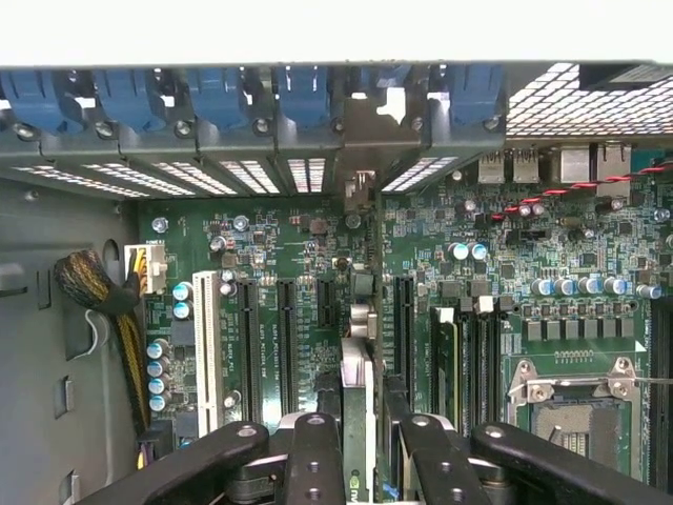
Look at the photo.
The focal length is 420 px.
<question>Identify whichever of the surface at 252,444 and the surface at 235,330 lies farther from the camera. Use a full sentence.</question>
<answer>Between the surface at 252,444 and the surface at 235,330, the one lying at greater depth is the surface at 235,330.</answer>
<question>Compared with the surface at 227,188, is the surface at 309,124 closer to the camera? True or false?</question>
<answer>True</answer>
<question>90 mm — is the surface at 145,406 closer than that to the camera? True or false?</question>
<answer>False</answer>
